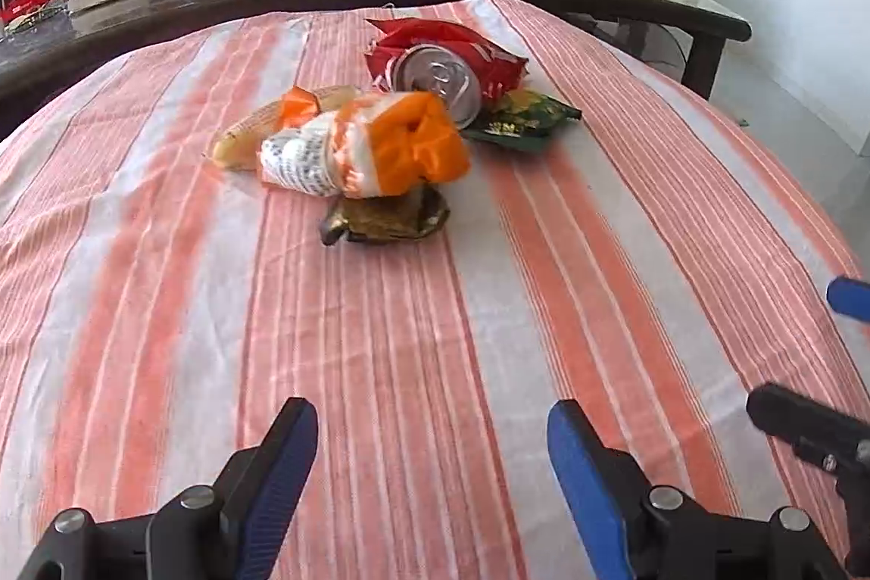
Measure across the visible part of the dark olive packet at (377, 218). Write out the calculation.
Physical size ≈ 5.3 cm
Endpoints: (319, 225), (449, 210)
Size in pixels = sqrt((449 - 319)^2 + (225 - 210)^2) = 131 px
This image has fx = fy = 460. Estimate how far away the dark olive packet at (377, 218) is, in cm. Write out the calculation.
Depth = focal length * physical size / size in pixels = 460 * 5.3 / 131 = 18.6 cm
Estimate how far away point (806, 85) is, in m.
1.606
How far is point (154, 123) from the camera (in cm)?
26.7
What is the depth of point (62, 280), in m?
0.173
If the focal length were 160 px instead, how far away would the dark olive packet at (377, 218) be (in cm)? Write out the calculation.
Depth = focal length * physical size / size in pixels = 160 * 5.3 / 131 = 6.5 cm
